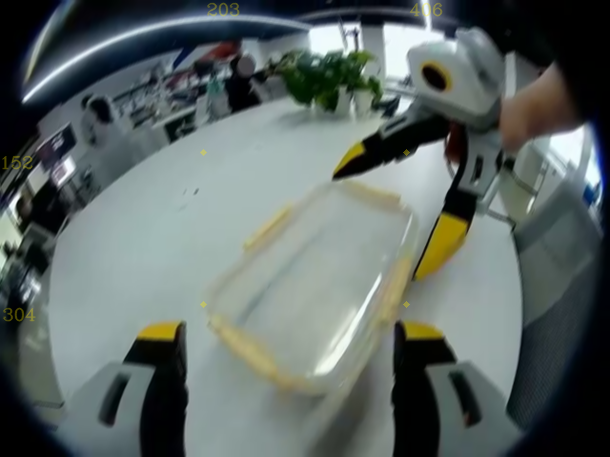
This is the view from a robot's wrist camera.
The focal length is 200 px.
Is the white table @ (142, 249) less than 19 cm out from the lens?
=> No.
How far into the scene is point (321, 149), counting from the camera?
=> 44.3 cm.
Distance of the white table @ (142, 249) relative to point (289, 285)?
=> 26.4 cm.
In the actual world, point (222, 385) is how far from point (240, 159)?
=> 44.6 cm.
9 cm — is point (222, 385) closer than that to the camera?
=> No.
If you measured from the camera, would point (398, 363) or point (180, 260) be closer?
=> Point (398, 363).
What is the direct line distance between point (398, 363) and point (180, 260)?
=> 27.2 cm.
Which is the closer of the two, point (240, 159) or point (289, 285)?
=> Point (289, 285).
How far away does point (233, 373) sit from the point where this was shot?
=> 14.1 cm.
